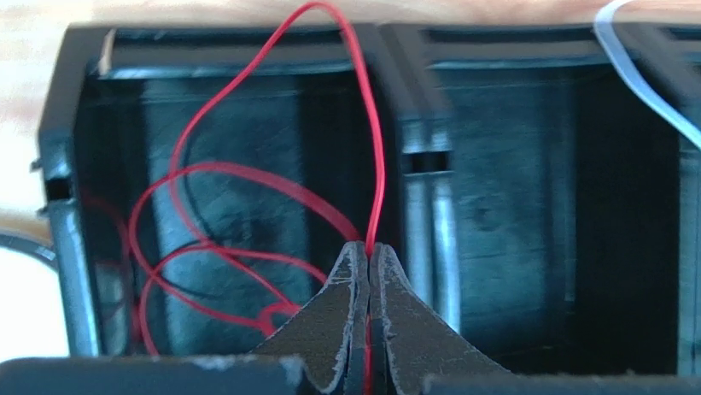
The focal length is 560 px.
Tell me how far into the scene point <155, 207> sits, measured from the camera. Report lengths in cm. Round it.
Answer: 25 centimeters
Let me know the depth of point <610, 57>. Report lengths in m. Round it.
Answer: 0.24 meters
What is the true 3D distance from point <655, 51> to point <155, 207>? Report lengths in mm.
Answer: 232 millimeters
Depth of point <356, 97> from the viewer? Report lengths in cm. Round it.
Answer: 25 centimeters
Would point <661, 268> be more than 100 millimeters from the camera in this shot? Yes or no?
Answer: yes
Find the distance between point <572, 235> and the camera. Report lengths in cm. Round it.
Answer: 30 centimeters
